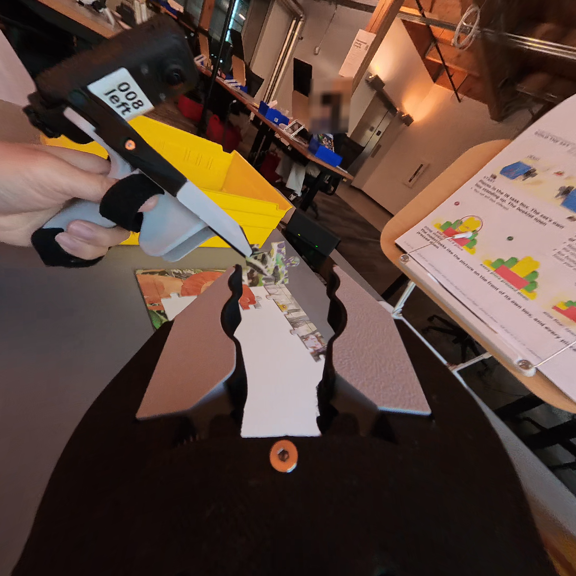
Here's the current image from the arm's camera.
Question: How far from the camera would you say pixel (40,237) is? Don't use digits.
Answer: One hundred seventy-three millimetres

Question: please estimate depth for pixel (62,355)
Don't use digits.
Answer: One hundred ninety millimetres

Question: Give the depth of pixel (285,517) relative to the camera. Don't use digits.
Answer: Forty-two millimetres

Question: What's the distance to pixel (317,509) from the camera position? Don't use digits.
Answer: Forty-three millimetres

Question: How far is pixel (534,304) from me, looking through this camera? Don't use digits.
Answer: Two hundred ninety-eight millimetres

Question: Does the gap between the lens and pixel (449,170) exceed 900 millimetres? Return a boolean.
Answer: False

